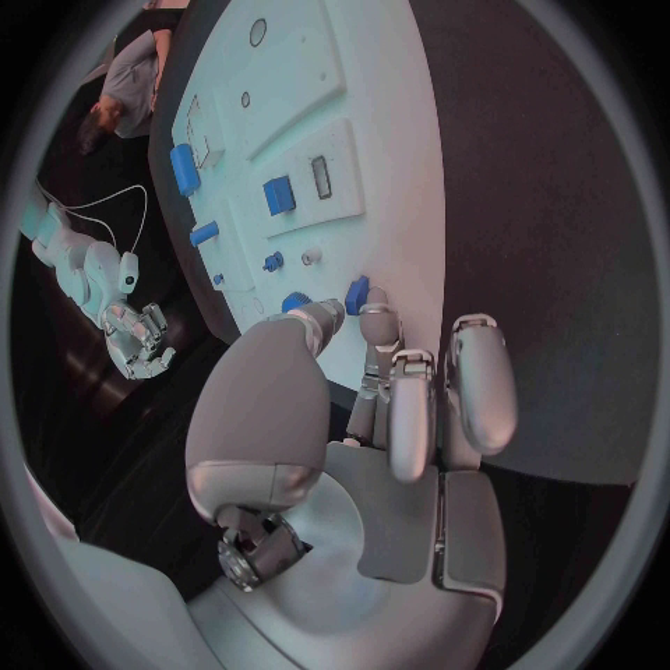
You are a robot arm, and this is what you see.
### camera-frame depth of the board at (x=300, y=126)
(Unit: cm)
10.7 centimetres

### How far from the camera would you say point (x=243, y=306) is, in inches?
12.2 inches

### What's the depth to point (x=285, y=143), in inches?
4.7 inches

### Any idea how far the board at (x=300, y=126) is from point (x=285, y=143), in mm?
19 millimetres

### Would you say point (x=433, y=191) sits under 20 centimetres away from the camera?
Yep

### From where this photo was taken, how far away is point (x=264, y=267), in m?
0.185 metres

